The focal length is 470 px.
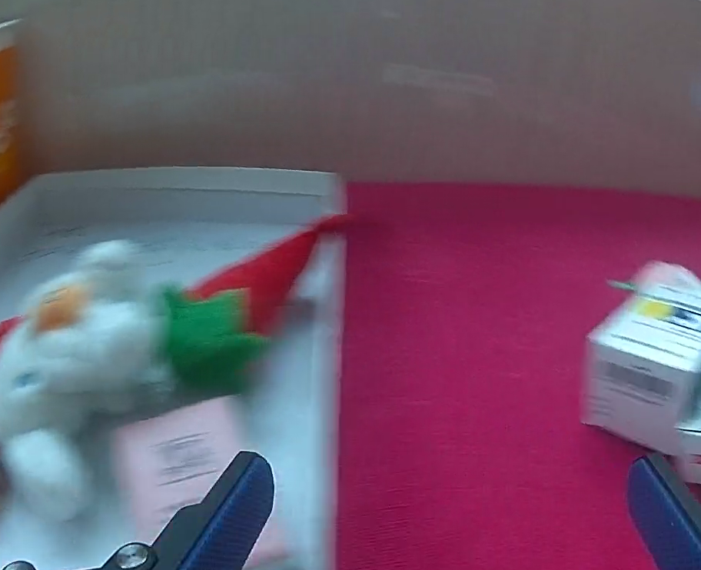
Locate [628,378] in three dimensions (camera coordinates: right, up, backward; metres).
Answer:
(0.120, -0.040, -0.178)

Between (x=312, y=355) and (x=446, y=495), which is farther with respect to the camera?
(x=312, y=355)

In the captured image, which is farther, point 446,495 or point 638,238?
point 638,238

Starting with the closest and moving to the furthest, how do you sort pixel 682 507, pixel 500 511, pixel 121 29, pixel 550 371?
pixel 682 507 → pixel 500 511 → pixel 550 371 → pixel 121 29

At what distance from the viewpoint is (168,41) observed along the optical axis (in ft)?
1.032

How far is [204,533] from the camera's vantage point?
0.080 m

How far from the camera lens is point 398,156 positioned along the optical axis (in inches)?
15.95

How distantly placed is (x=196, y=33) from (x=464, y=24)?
21.2 centimetres

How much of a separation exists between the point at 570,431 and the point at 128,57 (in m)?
0.395

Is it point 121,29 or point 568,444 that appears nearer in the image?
point 568,444

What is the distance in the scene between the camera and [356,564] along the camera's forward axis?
0.153 metres

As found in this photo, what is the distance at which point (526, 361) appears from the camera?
240 mm

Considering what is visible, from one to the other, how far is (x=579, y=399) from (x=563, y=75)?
0.309 meters

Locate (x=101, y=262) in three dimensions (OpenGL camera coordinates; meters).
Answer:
(-0.105, 0.011, -0.178)

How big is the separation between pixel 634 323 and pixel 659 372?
0.035 m

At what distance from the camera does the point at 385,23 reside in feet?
1.099

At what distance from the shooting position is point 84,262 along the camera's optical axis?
0.590 feet

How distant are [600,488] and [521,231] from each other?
0.230 meters

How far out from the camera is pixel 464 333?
257mm

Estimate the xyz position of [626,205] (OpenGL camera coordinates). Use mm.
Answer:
(279, 89, -425)

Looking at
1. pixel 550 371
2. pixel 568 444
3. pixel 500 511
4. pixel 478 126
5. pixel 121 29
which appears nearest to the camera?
pixel 500 511

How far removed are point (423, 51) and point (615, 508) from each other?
1.146 feet

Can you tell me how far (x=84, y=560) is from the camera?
14.1cm
